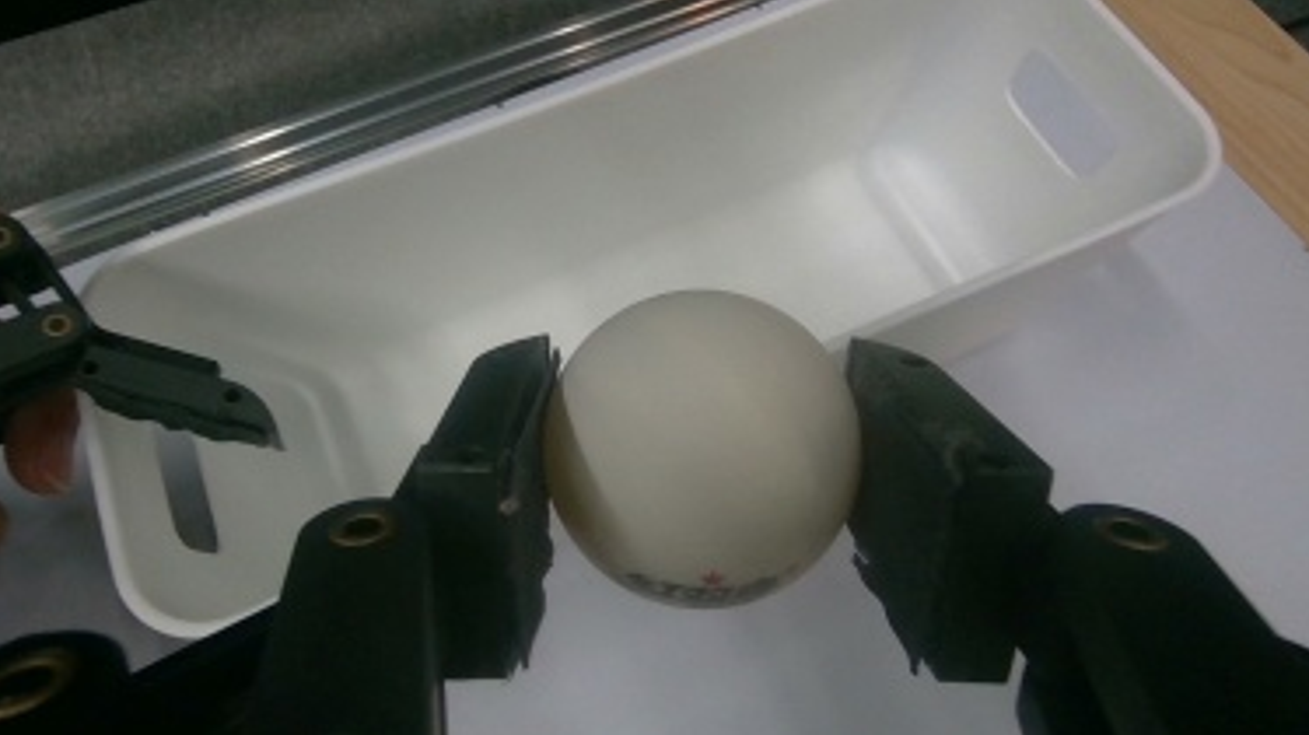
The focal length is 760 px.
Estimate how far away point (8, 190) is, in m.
1.20
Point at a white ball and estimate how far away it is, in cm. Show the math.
Location: (750, 428)
Opposite edges: (547, 448), (859, 448)
Size in pixels = 859 − 547 = 312 px
Physical size ≈ 3.6 cm
Distance from the camera = focal length × physical size / size in pixels = 760 × 3.6 / 312 = 8.8 cm
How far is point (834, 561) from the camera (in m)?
0.24
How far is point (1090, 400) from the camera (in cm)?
26.4
